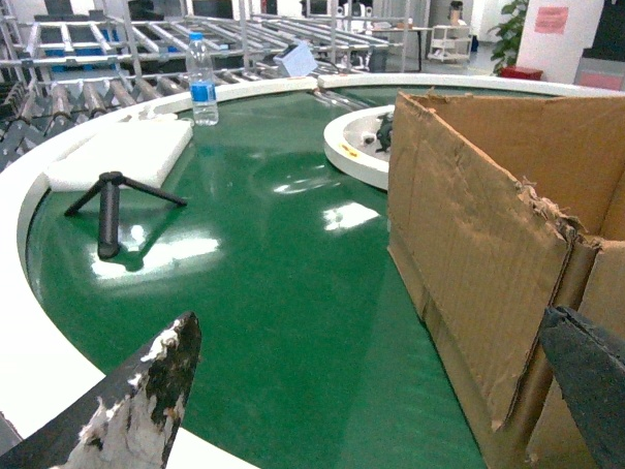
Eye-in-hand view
What forward distance along the gripper's axis separates the fingertips from the conveyor @ 280,283?

31.3 centimetres more.

What's the lateral misalignment of the conveyor @ 280,283 relative to the jaws?

Something like 7.8 centimetres to the left.

